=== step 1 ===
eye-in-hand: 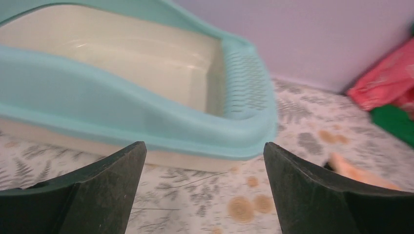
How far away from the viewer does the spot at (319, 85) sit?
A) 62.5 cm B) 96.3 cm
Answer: A)
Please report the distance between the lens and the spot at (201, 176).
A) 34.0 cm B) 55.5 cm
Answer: A)
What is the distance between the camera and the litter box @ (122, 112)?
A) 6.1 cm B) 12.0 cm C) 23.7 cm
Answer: C)
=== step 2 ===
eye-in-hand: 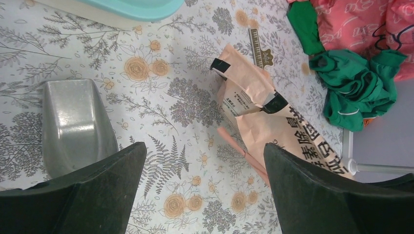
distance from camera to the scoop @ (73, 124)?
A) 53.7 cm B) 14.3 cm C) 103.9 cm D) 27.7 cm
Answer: D)
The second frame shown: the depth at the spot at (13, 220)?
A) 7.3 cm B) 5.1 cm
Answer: B)
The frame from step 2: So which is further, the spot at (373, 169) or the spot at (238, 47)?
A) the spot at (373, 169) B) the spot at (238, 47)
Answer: A)
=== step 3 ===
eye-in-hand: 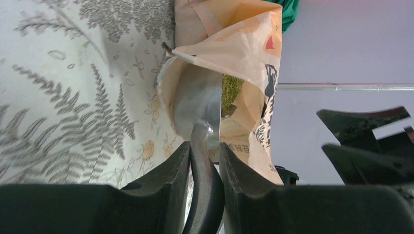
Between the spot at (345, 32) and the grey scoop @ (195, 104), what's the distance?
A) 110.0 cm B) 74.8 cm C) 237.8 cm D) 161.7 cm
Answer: B)
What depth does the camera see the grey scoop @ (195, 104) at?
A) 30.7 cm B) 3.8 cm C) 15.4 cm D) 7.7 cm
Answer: C)
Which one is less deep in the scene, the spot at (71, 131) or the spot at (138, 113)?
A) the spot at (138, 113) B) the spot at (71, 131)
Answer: B)
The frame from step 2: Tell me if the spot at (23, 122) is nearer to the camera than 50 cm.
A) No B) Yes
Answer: B)
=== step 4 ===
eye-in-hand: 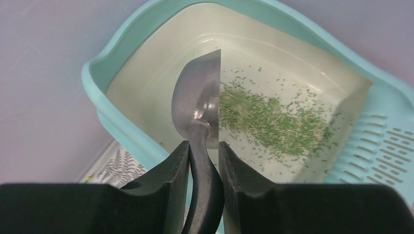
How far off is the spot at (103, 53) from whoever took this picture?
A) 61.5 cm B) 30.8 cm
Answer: B)
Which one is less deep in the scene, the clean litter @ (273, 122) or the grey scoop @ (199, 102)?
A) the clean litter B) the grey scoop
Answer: B)
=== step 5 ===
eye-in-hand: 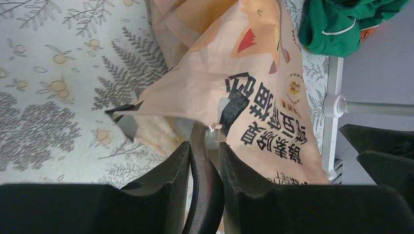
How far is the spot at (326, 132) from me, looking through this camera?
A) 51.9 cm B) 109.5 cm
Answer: A)
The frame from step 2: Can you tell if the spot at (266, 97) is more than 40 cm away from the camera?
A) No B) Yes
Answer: A)
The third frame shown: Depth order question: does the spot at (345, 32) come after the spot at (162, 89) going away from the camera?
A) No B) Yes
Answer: B)
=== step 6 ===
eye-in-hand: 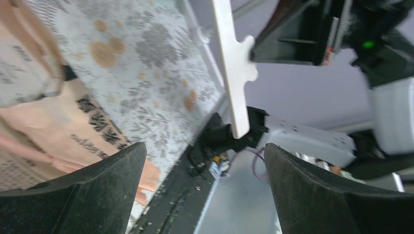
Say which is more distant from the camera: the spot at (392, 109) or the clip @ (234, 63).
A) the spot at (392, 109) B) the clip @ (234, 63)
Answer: A)
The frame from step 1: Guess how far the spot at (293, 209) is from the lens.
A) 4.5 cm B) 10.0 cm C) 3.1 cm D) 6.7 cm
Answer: B)
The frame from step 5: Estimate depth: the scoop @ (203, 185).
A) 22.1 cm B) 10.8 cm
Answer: B)
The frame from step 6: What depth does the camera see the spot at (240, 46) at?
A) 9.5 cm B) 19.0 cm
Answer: B)
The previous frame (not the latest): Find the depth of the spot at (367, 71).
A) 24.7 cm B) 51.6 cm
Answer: B)
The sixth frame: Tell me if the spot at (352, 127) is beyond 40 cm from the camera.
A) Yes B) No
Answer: A)
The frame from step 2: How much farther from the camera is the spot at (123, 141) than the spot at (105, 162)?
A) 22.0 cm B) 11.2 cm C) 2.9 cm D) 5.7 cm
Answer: A)
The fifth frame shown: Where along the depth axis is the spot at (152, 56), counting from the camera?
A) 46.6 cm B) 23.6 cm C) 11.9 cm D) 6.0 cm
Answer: B)
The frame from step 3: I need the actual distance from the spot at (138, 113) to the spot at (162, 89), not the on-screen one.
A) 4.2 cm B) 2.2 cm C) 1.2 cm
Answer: A)
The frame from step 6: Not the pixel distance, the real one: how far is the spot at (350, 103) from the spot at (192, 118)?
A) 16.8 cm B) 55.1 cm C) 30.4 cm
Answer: B)
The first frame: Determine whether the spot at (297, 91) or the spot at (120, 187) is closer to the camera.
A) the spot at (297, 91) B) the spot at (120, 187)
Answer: B)
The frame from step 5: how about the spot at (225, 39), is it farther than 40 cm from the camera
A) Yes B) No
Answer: B)
